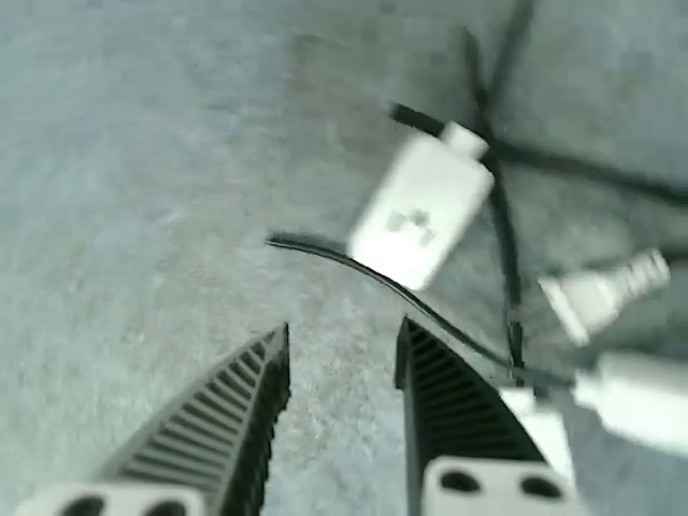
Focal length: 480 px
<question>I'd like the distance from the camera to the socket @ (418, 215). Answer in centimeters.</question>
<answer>16.6</answer>
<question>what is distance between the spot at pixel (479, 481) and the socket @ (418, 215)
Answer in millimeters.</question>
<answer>104</answer>
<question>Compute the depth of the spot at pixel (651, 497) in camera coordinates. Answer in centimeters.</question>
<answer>18.4</answer>
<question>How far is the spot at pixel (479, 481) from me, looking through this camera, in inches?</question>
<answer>2.9</answer>
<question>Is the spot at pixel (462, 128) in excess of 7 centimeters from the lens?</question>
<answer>Yes.</answer>
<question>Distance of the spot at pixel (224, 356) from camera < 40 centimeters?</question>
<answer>Yes.</answer>
